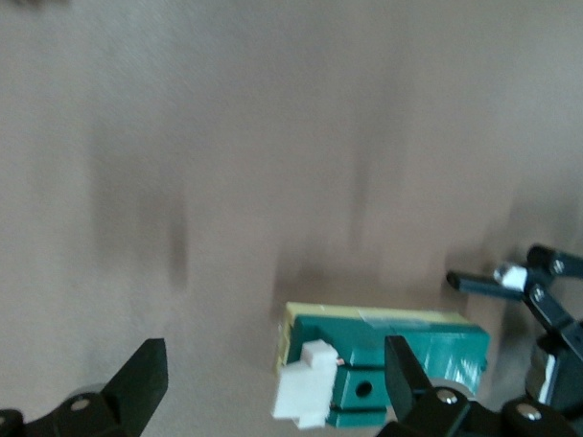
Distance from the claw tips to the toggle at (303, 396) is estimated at three centimetres.
